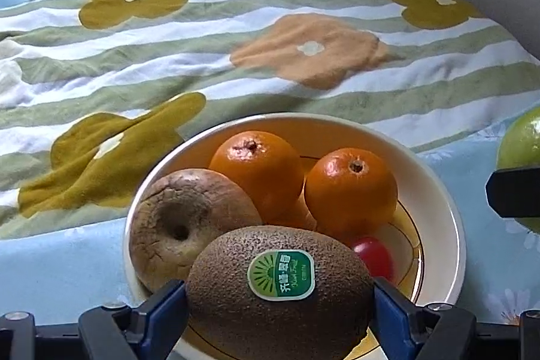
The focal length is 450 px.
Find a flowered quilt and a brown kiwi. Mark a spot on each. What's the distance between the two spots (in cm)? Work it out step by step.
Flowered quilt: pixel (225, 35), depth: about 85.0 cm
Brown kiwi: pixel (279, 299), depth: about 12.5 cm
Offset in the image plane: about 34.7 cm
Depth offset = 85.0 - 12.5 = 72.5 cm
Distance = sqrt(offset in the image plane^2 + depth offset^2) = sqrt(34.7^2 + 72.5^2) = 80.4 cm
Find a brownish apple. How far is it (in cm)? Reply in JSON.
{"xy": [183, 227], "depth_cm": 21.7}
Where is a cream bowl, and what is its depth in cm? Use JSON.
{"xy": [449, 245], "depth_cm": 25.1}
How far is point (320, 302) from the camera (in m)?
0.12
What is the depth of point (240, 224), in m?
0.21
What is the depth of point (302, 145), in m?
0.33
